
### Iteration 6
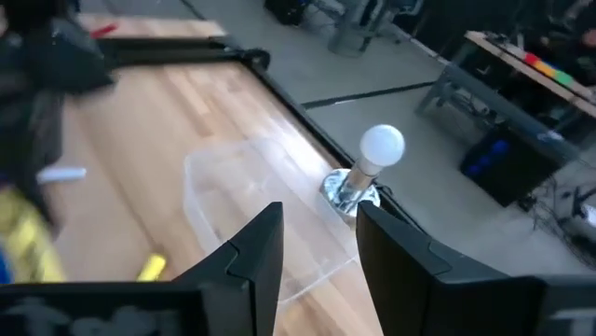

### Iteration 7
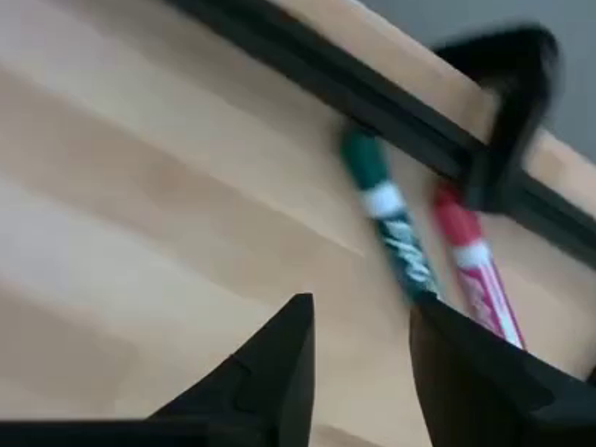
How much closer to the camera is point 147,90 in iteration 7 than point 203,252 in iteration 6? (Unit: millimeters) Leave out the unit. 146
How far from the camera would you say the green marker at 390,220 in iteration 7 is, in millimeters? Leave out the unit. 220
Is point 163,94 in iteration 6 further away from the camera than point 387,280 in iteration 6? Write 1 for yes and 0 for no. 1
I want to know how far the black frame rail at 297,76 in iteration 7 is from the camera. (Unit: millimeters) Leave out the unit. 203
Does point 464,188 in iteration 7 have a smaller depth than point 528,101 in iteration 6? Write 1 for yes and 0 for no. 1
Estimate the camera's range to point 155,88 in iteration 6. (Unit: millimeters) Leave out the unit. 526
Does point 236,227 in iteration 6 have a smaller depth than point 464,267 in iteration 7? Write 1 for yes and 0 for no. 0
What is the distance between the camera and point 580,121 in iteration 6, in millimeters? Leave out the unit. 2230
